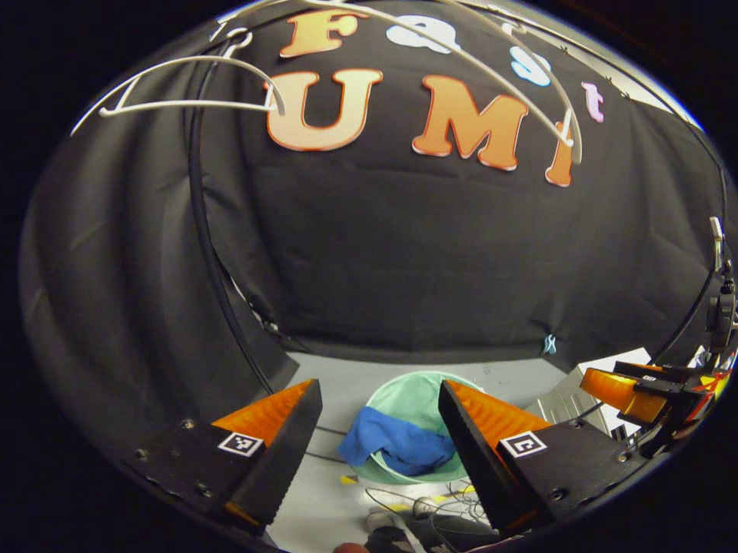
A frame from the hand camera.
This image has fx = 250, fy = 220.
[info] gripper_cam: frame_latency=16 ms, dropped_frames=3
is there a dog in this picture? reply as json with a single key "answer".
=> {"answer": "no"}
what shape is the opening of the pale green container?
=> it's round.
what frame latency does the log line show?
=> the frame latency is 16 ms.
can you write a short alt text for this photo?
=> a fisheye view from a gripper facing a dark curtain with letters on it, with cloth in a container below.
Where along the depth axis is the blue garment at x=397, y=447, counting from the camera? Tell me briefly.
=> 50.4 centimetres or so.
